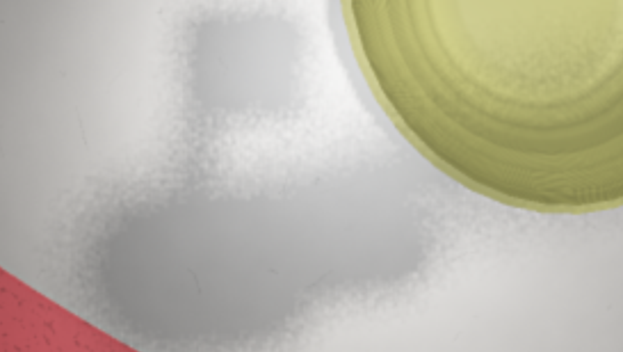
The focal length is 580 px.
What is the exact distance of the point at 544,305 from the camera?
0.215m

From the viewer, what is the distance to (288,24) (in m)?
0.195

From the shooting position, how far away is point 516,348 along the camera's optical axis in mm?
218

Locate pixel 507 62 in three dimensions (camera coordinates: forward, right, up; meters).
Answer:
(0.195, 0.068, 0.041)

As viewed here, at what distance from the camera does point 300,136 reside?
201 millimetres

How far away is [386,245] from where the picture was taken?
0.684ft

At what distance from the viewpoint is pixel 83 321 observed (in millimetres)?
210

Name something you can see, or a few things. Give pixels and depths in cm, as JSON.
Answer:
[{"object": "bowl", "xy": [548, 5], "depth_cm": 19.2}]

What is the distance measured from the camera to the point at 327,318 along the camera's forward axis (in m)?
0.212

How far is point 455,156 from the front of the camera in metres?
0.172
